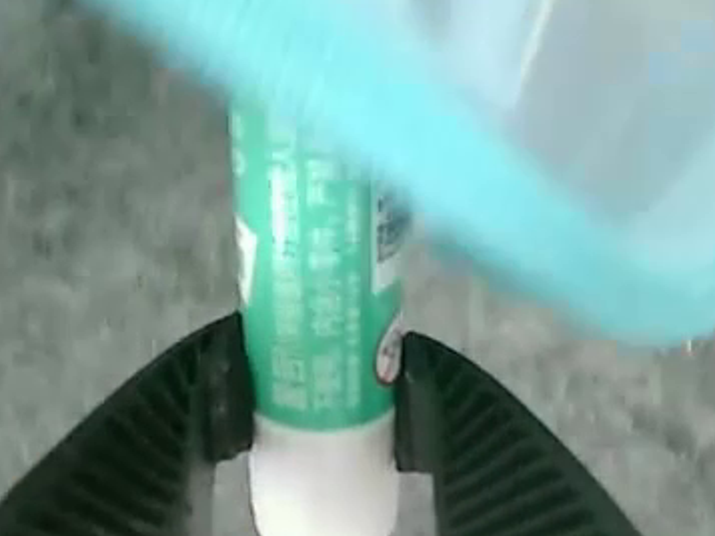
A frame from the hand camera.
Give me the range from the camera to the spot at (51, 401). 22.9 cm
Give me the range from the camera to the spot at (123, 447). 10.5 cm
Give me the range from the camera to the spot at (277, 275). 11.7 cm
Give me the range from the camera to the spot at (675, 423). 22.4 cm
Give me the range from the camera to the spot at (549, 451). 10.6 cm
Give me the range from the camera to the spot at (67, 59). 18.4 cm
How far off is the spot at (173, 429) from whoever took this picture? 10.9 cm
